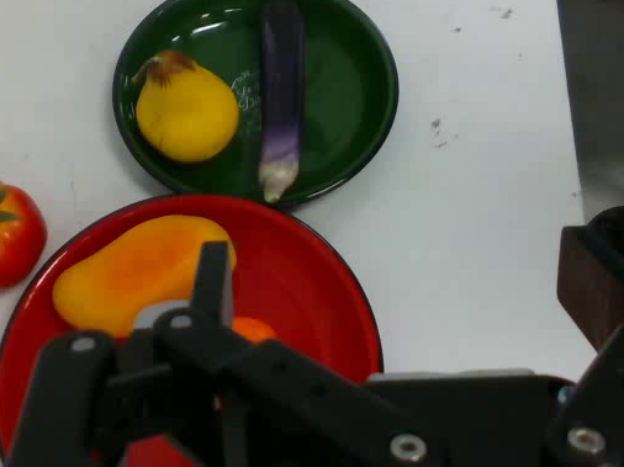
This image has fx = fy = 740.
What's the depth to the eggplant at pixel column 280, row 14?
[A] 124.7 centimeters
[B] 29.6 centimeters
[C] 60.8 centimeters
C
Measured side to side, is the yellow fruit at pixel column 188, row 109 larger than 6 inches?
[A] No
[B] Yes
A
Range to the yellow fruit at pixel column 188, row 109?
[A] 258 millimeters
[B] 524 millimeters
B
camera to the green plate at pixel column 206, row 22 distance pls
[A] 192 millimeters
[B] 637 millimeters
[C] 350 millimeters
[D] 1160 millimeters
B
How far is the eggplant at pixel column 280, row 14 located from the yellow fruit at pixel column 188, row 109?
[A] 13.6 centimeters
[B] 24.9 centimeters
A
